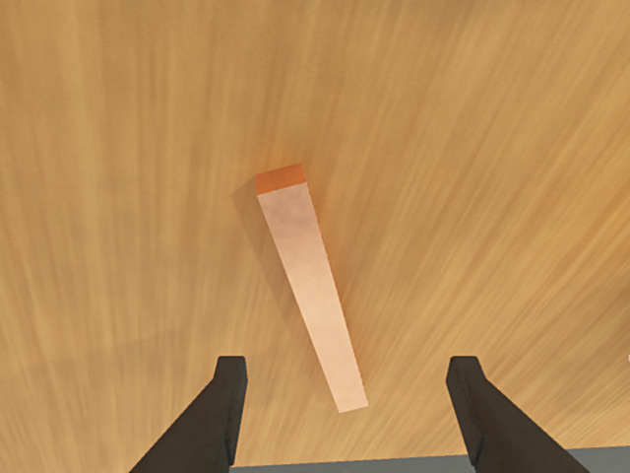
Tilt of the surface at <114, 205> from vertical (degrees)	90°
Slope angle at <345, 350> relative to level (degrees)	0°
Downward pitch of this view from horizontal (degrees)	48°
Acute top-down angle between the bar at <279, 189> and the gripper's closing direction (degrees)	78°
